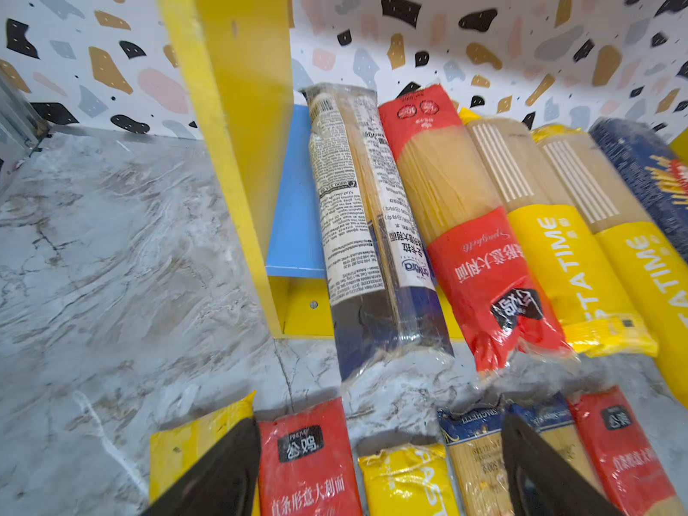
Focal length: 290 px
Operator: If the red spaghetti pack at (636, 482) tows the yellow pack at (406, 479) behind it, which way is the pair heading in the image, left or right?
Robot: Right.
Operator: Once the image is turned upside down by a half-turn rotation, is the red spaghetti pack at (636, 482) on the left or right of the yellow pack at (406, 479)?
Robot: Left.
